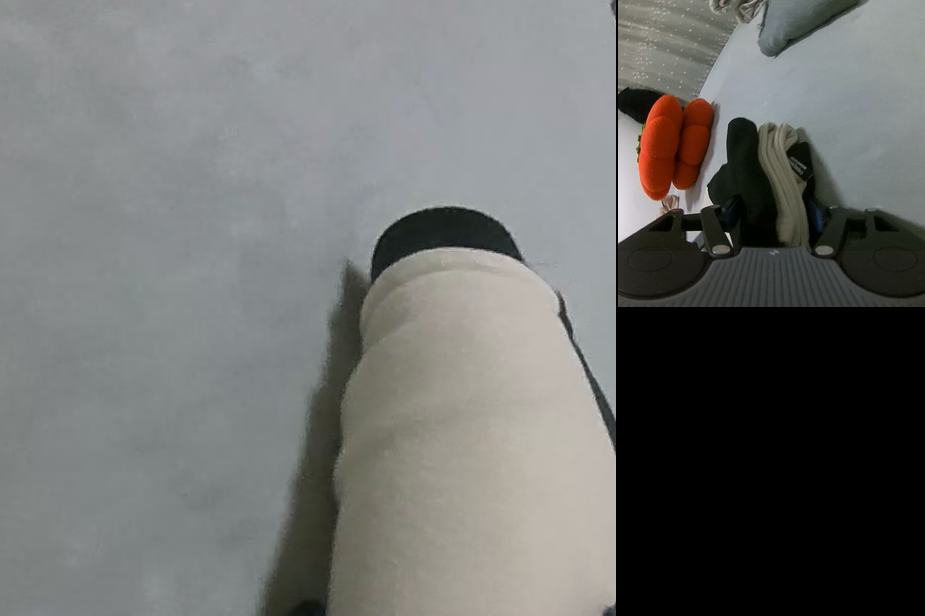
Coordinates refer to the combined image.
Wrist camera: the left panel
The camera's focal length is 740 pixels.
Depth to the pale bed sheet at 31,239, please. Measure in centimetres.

12.0 centimetres

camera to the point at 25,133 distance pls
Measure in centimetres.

12.6 centimetres

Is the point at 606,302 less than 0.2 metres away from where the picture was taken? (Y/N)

N

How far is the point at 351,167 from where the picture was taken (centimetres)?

21.1 centimetres

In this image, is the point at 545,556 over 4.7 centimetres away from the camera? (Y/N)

Y

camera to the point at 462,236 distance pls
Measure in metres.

0.177 metres

